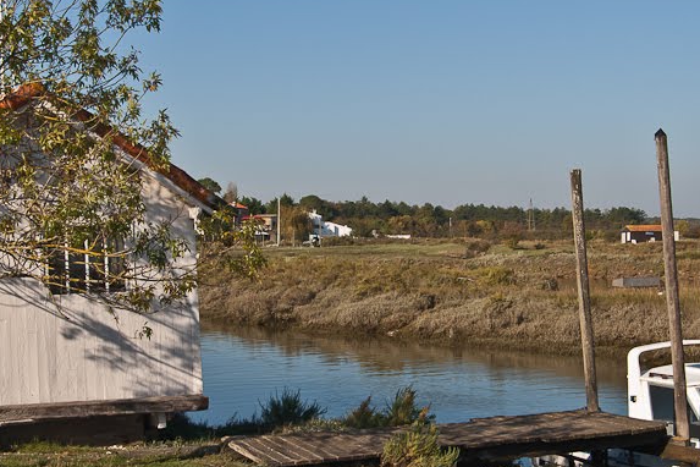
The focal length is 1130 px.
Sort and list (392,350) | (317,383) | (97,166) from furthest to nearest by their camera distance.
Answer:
(392,350) → (317,383) → (97,166)

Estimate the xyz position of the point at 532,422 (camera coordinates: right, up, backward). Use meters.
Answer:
(2.44, -2.53, -15.18)

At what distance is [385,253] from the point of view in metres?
77.5

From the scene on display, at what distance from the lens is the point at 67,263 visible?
45.1 feet

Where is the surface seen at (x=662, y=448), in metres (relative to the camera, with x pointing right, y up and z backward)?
(4.03, -2.76, -14.62)

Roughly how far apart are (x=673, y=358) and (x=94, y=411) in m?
7.32

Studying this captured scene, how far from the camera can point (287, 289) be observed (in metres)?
50.7

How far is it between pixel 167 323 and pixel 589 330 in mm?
6035

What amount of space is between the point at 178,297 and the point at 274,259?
2206 inches

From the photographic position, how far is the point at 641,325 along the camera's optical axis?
34.7m

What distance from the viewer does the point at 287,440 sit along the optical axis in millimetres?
13678

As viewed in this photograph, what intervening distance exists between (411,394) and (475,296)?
26134mm

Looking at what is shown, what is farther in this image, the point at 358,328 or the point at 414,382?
the point at 358,328

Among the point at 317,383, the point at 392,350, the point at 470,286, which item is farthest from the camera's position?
the point at 470,286

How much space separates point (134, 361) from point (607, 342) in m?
22.3

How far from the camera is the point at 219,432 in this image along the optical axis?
1734 cm

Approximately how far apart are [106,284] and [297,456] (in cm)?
353

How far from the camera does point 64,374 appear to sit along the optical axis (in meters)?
14.8

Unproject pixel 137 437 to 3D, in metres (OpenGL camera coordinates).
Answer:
(-2.89, -2.77, -15.41)

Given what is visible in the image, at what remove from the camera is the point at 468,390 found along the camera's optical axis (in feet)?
88.4

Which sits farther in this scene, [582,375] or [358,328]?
[358,328]

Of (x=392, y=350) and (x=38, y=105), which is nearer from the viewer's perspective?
(x=38, y=105)

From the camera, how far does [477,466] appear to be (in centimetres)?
1408
